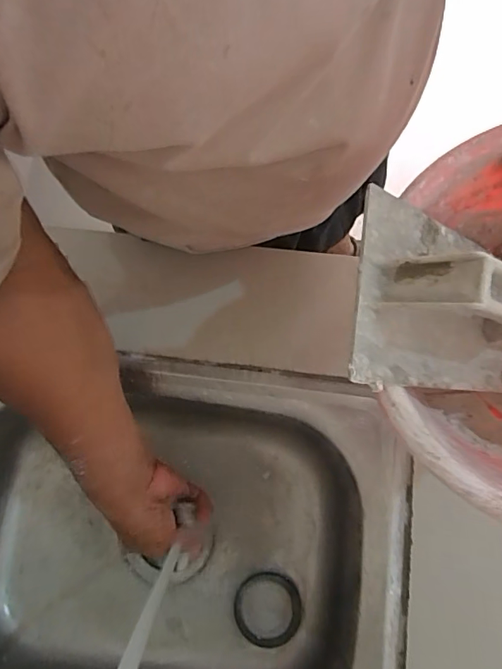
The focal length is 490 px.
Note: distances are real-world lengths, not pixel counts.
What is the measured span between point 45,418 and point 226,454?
10.36 inches

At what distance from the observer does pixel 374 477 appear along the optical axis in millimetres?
494

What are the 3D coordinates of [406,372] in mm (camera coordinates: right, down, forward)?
(93, 22, 291)

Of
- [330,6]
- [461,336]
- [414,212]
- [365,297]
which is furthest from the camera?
[461,336]

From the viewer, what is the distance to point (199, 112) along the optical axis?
0.223 meters

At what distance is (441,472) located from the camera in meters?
0.278

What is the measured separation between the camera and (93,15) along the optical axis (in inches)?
6.39

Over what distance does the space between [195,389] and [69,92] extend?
1.178 feet

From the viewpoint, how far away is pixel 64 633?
55.9cm

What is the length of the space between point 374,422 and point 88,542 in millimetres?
371

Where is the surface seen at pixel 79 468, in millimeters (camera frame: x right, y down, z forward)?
(-153, 119, 435)

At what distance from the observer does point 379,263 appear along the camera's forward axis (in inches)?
11.11

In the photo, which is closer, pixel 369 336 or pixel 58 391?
pixel 369 336

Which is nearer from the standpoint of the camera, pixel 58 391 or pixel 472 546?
pixel 58 391

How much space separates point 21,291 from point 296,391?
27.7 centimetres

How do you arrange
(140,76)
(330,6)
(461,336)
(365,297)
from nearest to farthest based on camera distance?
(140,76) → (330,6) → (365,297) → (461,336)

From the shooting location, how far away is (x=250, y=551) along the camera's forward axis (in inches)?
23.22

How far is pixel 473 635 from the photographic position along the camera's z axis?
1.510ft

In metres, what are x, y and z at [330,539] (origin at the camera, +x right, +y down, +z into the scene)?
(0.093, 0.237, 0.567)

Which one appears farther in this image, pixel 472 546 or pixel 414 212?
pixel 472 546

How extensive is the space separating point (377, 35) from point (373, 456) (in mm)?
370

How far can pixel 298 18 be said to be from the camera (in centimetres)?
21.0

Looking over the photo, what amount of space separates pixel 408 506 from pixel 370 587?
0.283 ft
